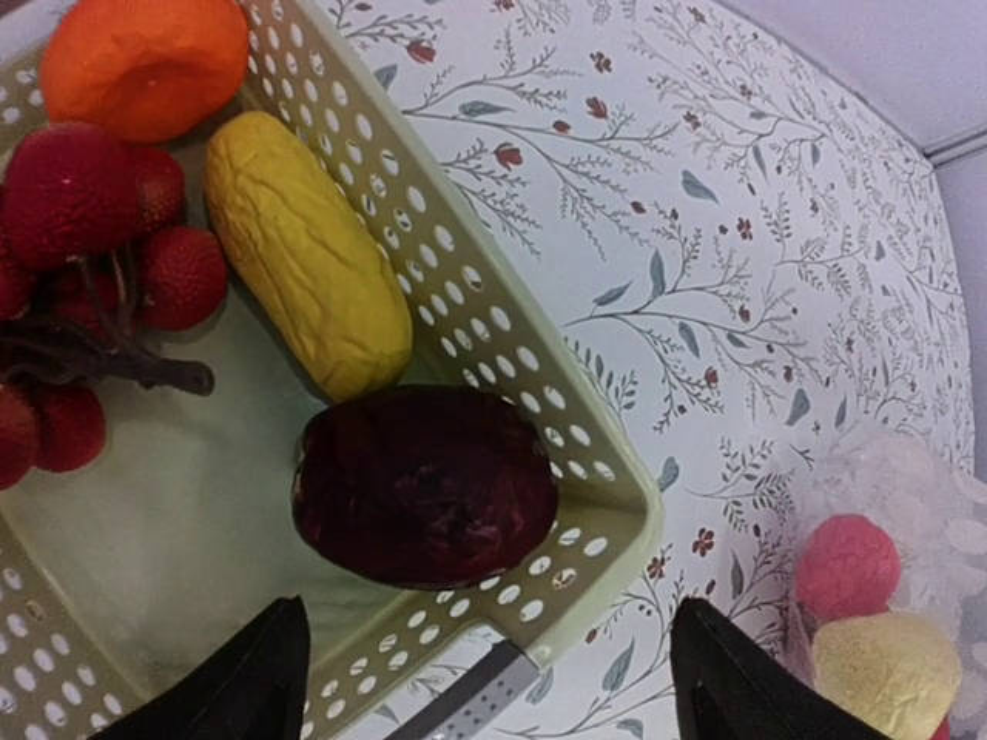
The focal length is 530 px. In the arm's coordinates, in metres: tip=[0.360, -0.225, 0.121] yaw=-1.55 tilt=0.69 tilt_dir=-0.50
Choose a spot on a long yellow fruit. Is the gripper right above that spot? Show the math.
Long yellow fruit: pixel (296, 242)
Going straight down, the gripper lands at: (419, 567)
Error right in the image ≈ -0.038 m
Error up in the image ≈ 0.101 m
Image right, in the arm's axes = (cos(yaw), sin(yaw)) = (cos(-1.55), sin(-1.55)) = (0.021, -1.000)
Image up, in the arm's axes = (-sin(yaw), cos(yaw)) = (1.000, 0.021)
Move = error right * image right + error up * image up = -0.038 * (0.021, -1.000) + 0.101 * (1.000, 0.021) = (0.100, 0.040) m
Goal = tip + move = (0.360, -0.225) + (0.100, 0.040) = (0.460, -0.185) m
Length of the move = sqrt(0.100^2 + 0.040^2) = 0.108 m
Lined up (within 0.02 m)? 0.108 >= 0.02, so no
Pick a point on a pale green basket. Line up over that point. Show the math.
Pale green basket: pixel (77, 671)
Going straight down, the gripper lands at: (419, 567)
Error right in the image ≈ -0.122 m
Error up in the image ≈ -0.053 m
Image right, in the arm's axes = (cos(yaw), sin(yaw)) = (cos(-1.55), sin(-1.55)) = (0.021, -1.000)
Image up, in the arm's axes = (-sin(yaw), cos(yaw)) = (1.000, 0.021)
Move = error right * image right + error up * image up = -0.122 * (0.021, -1.000) + (-0.053) * (1.000, 0.021) = (-0.056, 0.121) m
Goal = tip + move = (0.360, -0.225) + (-0.056, 0.121) = (0.304, -0.104) m
Length of the move = sqrt((-0.056)^2 + 0.121^2) = 0.133 m
Already lined up (within 0.02 m)? 0.133 >= 0.02, so no
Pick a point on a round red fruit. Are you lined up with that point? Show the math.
Round red fruit: pixel (179, 262)
Going straight down, the gripper lands at: (419, 567)
Error right in the image ≈ -0.078 m
Error up in the image ≈ 0.093 m
Image right, in the arm's axes = (cos(yaw), sin(yaw)) = (cos(-1.55), sin(-1.55)) = (0.021, -1.000)
Image up, in the arm's axes = (-sin(yaw), cos(yaw)) = (1.000, 0.021)
Move = error right * image right + error up * image up = -0.078 * (0.021, -1.000) + 0.093 * (1.000, 0.021) = (0.091, 0.080) m
Goal = tip + move = (0.360, -0.225) + (0.091, 0.080) = (0.451, -0.145) m
Length of the move = sqrt(0.091^2 + 0.080^2) = 0.121 m
Lined up (within 0.02 m)? 0.121 >= 0.02, so no
